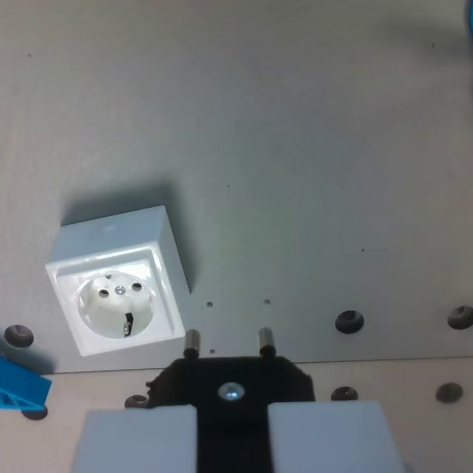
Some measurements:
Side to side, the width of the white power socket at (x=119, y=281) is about 7.2 cm.
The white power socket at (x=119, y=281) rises 5.1 cm from the tabletop.
